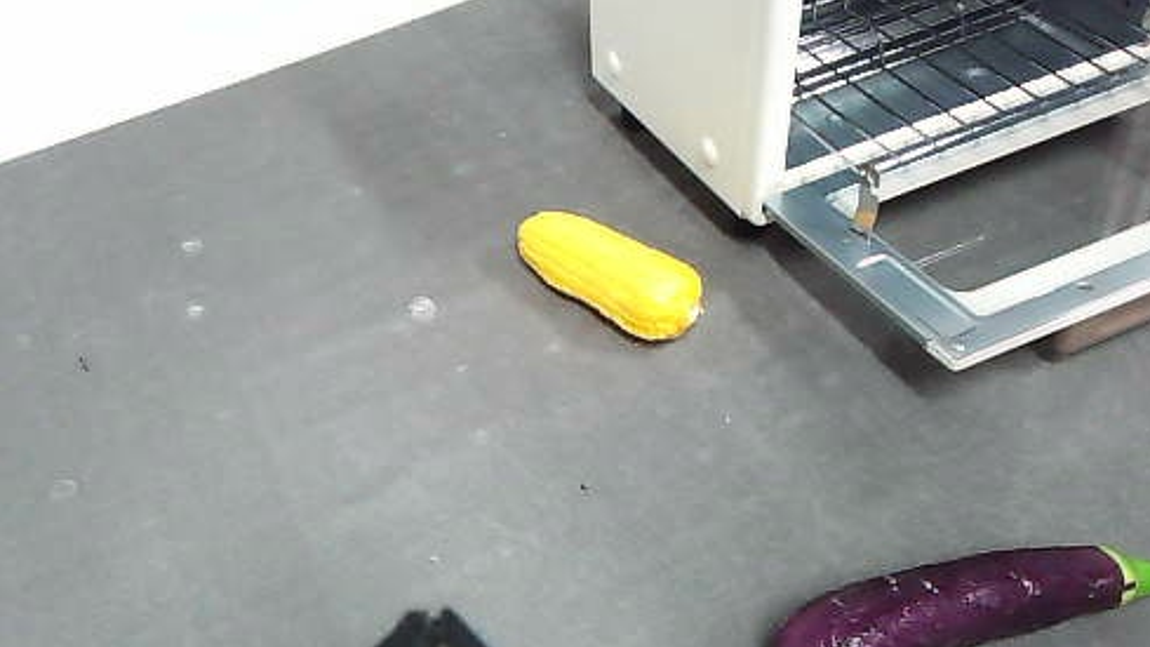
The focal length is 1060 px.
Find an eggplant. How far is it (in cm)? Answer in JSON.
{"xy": [955, 617], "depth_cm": 42.3}
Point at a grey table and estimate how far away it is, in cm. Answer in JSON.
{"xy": [130, 474], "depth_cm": 58.9}
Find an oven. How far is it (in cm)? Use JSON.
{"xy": [718, 3], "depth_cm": 55.7}
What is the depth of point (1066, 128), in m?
0.614
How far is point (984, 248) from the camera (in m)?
0.604
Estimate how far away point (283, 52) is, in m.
0.882
